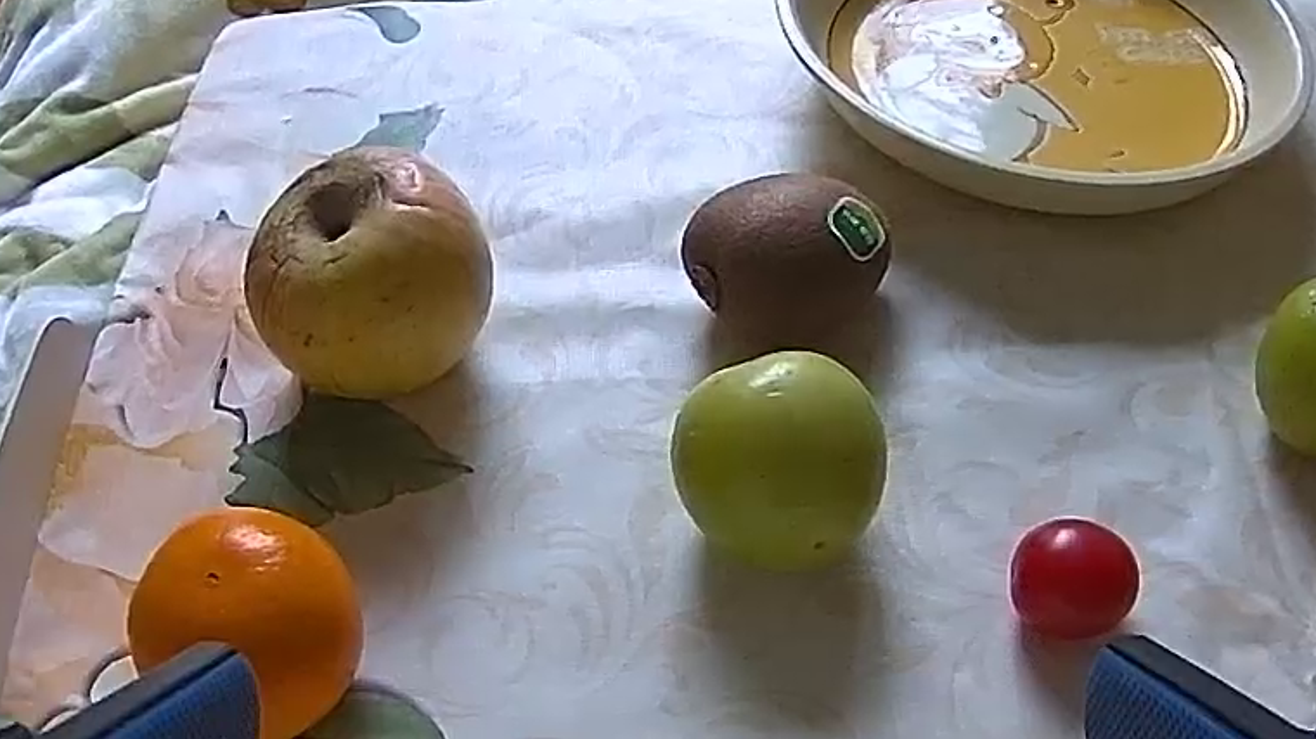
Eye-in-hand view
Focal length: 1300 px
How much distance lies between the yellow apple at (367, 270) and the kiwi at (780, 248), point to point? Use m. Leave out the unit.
0.114
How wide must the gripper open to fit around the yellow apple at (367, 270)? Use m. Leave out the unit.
0.067
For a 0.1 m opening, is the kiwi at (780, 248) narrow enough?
Yes.
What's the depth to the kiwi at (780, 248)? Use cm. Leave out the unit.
36.1
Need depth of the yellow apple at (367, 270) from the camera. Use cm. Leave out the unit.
33.5
